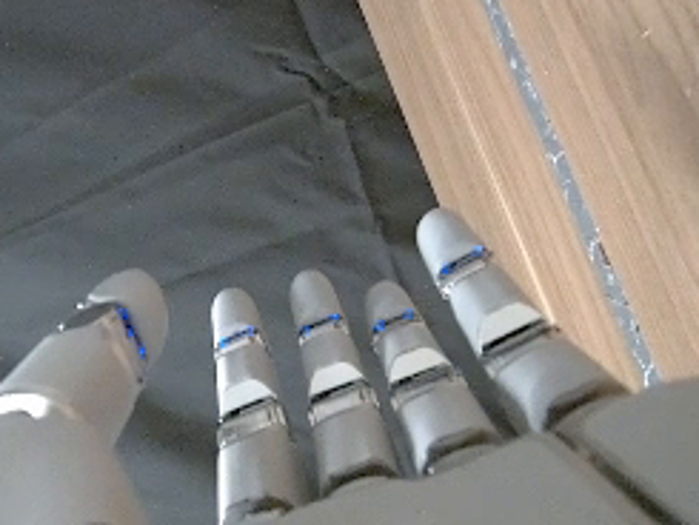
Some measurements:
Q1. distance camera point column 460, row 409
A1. 11.1 centimeters

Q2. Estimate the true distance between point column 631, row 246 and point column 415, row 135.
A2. 30.8 centimeters

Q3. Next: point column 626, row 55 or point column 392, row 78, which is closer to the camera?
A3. point column 626, row 55

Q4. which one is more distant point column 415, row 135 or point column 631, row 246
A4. point column 415, row 135

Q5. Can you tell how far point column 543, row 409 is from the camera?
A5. 9.8 centimeters

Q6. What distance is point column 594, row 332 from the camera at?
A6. 34.8 centimeters

